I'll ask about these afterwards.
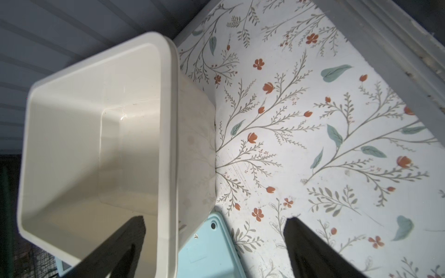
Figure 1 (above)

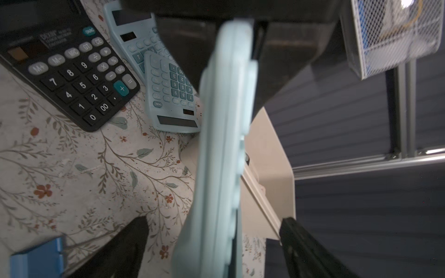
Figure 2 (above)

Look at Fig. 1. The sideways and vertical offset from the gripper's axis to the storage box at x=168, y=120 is 4.0cm to the left and 4.1cm up.
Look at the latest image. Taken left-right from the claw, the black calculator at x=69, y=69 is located 18.3cm to the left.
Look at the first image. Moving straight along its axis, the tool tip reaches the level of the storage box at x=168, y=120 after 5.8cm.
